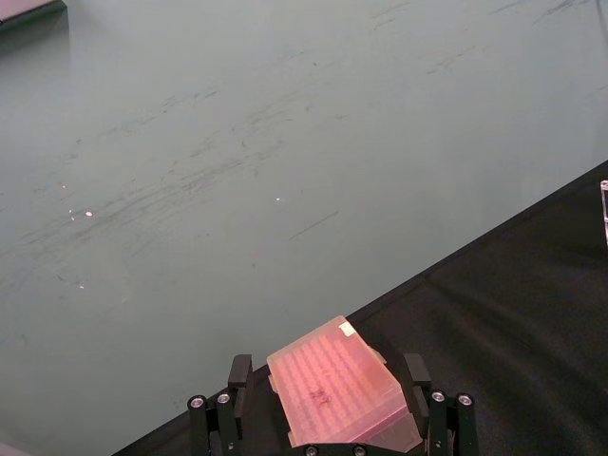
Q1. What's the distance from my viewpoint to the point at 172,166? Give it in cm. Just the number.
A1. 65.9

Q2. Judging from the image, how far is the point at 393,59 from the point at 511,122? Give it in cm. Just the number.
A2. 34.9

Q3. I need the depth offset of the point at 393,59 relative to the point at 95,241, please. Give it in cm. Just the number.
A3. 11.4

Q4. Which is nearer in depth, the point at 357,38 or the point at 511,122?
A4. point at 357,38

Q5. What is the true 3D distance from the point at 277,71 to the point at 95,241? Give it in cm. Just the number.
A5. 44.0

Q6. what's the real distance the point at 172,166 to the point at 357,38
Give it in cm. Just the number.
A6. 42.6

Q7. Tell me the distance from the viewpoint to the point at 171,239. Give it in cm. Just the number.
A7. 68.1

